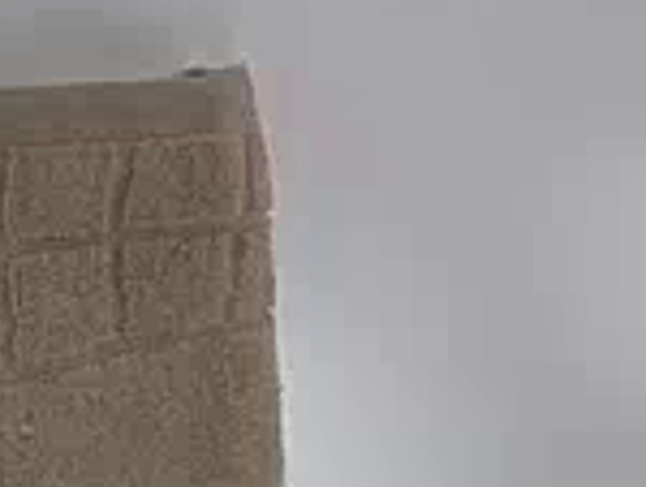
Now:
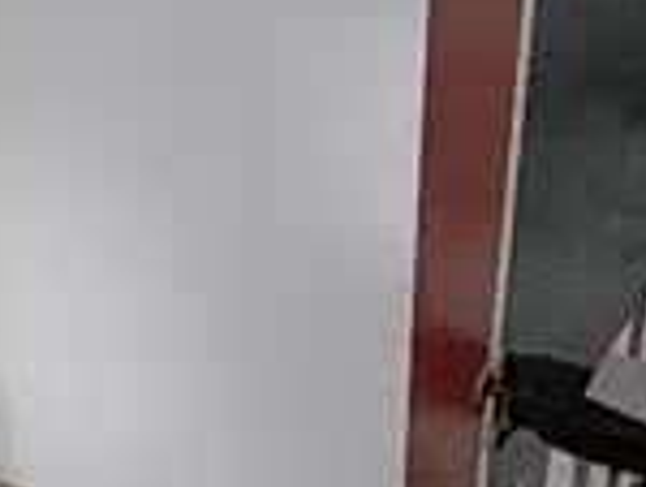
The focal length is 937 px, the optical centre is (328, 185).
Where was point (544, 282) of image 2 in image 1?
out of view
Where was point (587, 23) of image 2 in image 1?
out of view
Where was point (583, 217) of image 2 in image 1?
out of view
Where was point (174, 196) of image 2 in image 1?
[524, 416]
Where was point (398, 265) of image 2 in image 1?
out of view
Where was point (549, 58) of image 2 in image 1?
out of view
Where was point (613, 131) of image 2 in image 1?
out of view
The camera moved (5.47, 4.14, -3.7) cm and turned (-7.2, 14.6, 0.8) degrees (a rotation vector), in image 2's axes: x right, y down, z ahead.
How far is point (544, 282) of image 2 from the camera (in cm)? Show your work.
In image 1: out of view, so can't triangulate
Depth by eye ≈ 396.1 cm
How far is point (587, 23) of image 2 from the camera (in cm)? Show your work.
In image 1: out of view, so can't triangulate
Depth by eye ≈ 375.2 cm
